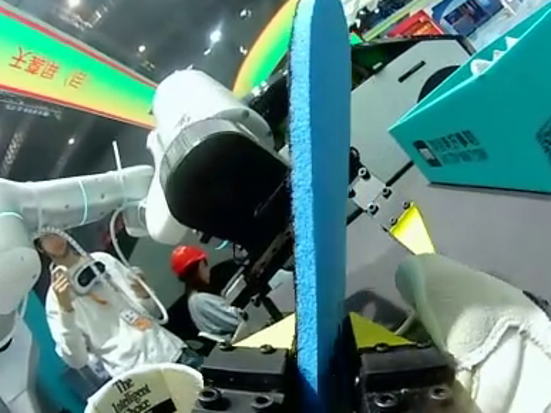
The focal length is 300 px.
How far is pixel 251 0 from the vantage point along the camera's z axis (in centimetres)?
586.4

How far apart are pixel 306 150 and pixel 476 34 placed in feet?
24.743

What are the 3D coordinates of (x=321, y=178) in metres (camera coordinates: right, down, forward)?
(0.012, -0.008, 0.080)

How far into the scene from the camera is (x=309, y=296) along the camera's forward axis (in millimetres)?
81

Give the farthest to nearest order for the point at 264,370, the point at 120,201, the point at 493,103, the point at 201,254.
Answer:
the point at 201,254 > the point at 120,201 > the point at 493,103 > the point at 264,370

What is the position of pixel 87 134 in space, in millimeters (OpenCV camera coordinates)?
(-4195, -1534, 5587)

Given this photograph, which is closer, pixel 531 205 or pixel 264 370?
pixel 264 370

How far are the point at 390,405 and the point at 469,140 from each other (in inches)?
13.20

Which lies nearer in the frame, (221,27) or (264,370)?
(264,370)

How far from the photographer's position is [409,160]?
242.0cm

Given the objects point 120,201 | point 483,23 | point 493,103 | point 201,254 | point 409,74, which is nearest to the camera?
point 493,103

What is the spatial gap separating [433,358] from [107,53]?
660.2cm

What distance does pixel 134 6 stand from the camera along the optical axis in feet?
14.374

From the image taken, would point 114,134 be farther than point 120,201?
Yes

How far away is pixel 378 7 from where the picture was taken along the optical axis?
6103 mm

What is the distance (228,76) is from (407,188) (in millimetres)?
6577

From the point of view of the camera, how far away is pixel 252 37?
20.509 ft

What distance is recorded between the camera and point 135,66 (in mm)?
5501

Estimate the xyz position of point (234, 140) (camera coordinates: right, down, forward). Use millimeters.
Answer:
(-24, -38, 170)

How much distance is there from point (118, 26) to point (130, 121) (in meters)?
2.135

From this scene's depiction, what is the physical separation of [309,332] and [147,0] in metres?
6.439

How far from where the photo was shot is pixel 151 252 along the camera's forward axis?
2.643 m

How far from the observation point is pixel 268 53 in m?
6.248
